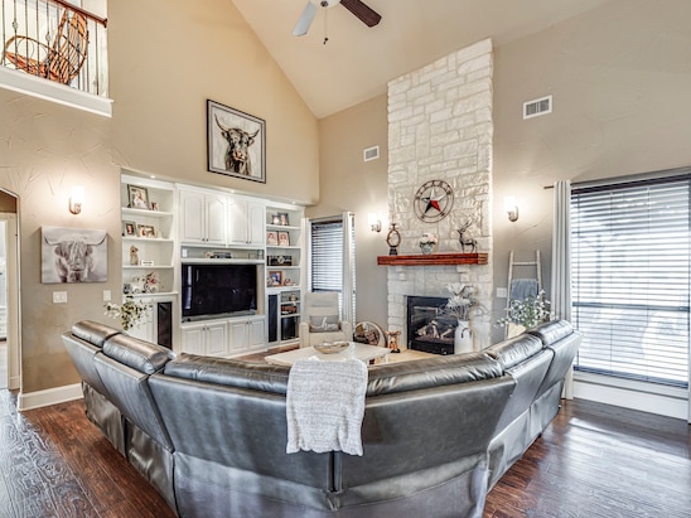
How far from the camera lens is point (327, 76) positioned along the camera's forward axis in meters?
6.19

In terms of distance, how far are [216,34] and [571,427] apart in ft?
21.5

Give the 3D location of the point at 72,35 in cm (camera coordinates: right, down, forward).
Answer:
(-375, -306, 502)

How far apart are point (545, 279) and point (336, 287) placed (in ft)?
10.9

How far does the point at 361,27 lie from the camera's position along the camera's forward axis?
5.27m

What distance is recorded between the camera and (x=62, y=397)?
3957mm

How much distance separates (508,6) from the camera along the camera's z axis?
14.7ft

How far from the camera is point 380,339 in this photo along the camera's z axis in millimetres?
5871

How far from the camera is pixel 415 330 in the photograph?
5.60m

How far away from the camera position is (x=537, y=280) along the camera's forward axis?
455 centimetres

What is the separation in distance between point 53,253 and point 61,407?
63.8 inches

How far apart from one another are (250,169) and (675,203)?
5.22 meters

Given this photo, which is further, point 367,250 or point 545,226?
point 367,250

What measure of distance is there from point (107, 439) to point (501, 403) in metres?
3.04

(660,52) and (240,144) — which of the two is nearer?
(660,52)

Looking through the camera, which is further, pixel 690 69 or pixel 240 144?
pixel 240 144

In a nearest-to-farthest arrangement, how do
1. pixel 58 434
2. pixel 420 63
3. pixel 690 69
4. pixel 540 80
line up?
1. pixel 58 434
2. pixel 690 69
3. pixel 540 80
4. pixel 420 63

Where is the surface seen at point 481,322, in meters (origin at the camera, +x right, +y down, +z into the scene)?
(1.74, 0.82, 4.99)

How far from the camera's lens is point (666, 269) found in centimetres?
388

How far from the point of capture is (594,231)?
4268mm

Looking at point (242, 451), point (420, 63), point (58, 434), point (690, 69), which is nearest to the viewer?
point (242, 451)

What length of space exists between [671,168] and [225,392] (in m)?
4.46

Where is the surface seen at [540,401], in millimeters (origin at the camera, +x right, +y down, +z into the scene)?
(1523, 1120, 3052)
